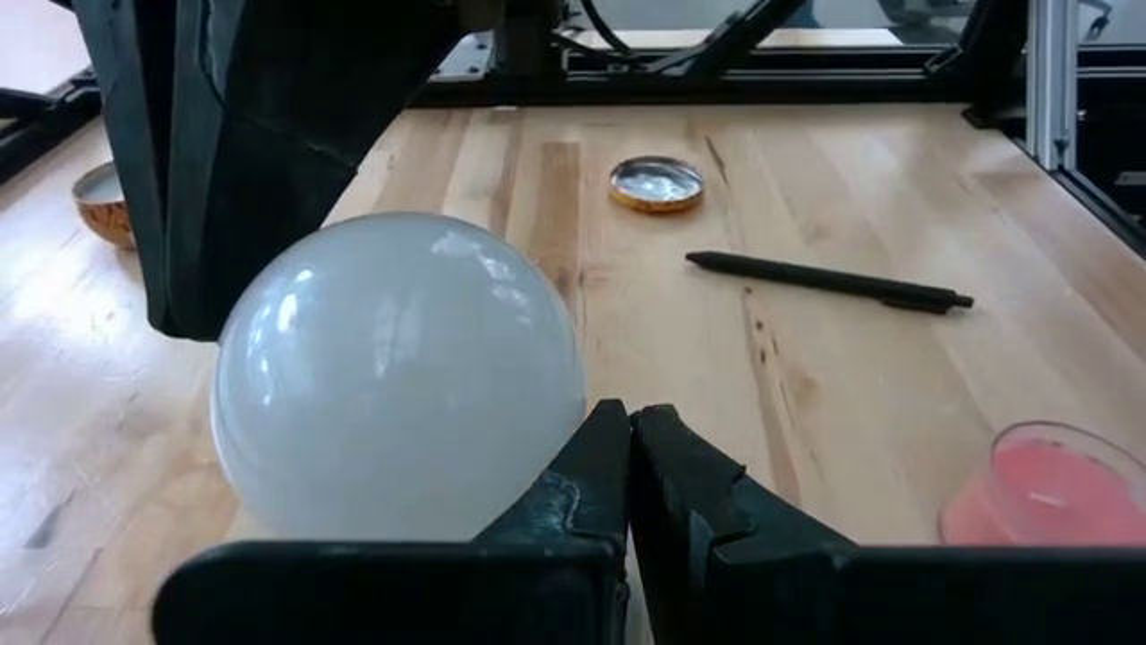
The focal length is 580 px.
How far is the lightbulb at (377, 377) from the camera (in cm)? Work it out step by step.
Actual size ≈ 6.0 cm
Edge pixels: (215, 377), (584, 377)
Size in the image = 584 - 215 = 369 px
Distance from the camera = focal length · actual size / size in the image = 580 · 6.0 / 369 = 9.4 cm
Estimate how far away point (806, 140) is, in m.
0.424
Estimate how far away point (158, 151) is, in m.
0.089
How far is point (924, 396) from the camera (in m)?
0.256
